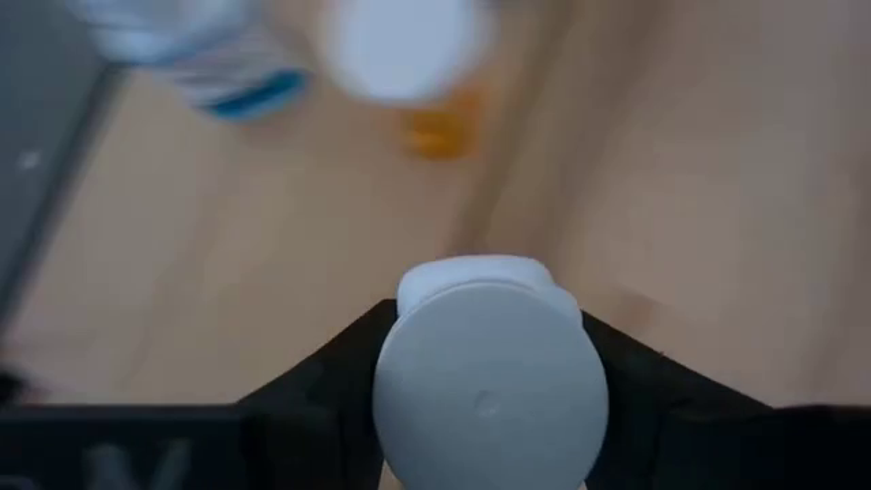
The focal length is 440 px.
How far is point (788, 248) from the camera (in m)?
0.20
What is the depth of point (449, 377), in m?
0.07
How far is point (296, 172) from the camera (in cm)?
20.2
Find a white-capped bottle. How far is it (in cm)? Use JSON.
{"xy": [489, 384], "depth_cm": 7.0}
